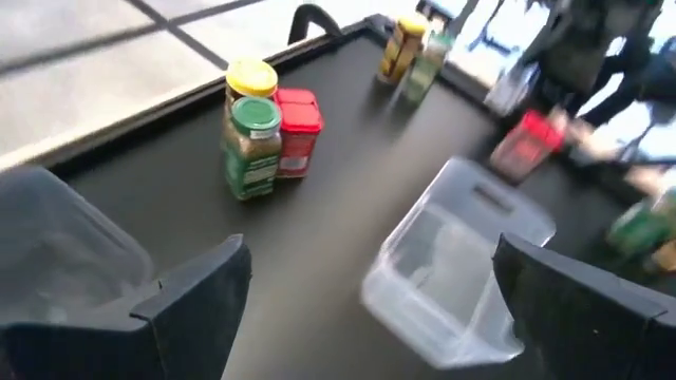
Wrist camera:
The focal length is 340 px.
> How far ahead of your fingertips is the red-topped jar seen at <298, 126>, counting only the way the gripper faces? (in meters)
That'd be 0.264m.
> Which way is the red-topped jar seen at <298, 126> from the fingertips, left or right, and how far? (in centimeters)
Roughly 5.6cm to the left for the red-topped jar seen at <298, 126>.
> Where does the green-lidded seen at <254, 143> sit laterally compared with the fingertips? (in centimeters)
Close to 9.2cm to the left.
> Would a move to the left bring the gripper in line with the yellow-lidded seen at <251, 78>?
Yes
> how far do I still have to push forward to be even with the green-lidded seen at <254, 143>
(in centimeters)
About 21.6cm.
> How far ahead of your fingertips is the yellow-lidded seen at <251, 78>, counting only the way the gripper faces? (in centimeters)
The yellow-lidded seen at <251, 78> is 26.2cm ahead.
